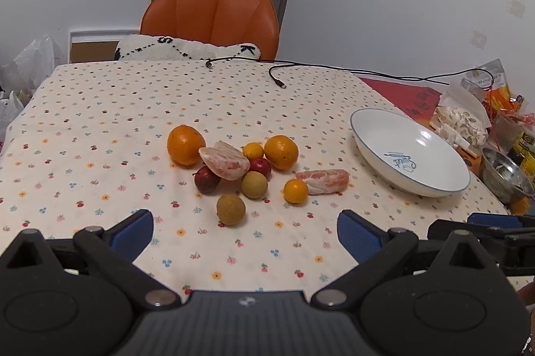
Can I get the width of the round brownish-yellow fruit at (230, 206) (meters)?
It's about 0.025 m across.
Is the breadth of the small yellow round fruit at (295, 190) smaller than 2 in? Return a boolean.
true
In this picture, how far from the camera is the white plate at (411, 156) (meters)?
I'd estimate 0.408 m.
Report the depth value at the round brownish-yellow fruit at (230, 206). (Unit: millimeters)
241 mm.
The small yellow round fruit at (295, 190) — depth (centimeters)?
Its depth is about 27.7 cm.
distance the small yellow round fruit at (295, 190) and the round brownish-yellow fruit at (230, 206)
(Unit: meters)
Around 0.071 m.
